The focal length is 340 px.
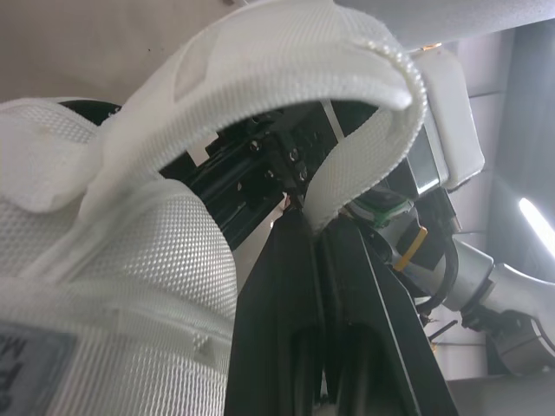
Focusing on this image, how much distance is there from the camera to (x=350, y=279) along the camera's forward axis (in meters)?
0.062

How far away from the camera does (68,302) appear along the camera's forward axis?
0.068 meters

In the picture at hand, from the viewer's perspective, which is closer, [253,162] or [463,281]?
[253,162]

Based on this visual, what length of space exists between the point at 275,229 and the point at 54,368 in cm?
5.1

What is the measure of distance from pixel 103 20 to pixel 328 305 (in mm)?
171

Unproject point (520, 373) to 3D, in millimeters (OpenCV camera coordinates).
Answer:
(210, 144, 293)

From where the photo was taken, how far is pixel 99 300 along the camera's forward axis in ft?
0.237

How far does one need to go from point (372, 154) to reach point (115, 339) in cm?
6.6

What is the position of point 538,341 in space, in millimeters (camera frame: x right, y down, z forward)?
(217, 112, 283)

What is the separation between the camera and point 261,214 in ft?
0.491

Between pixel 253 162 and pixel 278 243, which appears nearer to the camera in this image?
pixel 278 243

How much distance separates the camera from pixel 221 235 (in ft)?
0.375

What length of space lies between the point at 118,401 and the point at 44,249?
1.36 inches

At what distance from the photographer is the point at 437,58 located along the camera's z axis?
0.100 metres

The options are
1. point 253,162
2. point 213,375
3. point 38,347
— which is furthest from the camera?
point 253,162

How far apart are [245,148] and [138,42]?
93 mm

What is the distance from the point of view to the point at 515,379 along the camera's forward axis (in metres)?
0.277

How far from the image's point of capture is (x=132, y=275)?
79 millimetres

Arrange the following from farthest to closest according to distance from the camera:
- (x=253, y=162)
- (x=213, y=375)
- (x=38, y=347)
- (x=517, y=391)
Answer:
(x=517, y=391) → (x=253, y=162) → (x=213, y=375) → (x=38, y=347)

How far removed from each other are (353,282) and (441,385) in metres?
0.021

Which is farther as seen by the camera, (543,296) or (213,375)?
(543,296)

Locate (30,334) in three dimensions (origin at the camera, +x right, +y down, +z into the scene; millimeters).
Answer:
(-46, 24, 62)

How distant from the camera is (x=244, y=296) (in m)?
0.066
